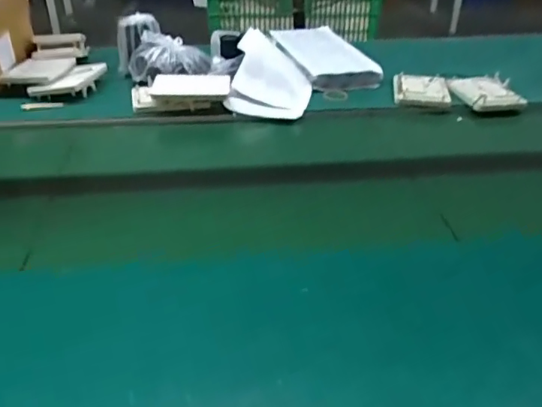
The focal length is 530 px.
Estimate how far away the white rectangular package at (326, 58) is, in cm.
115.1
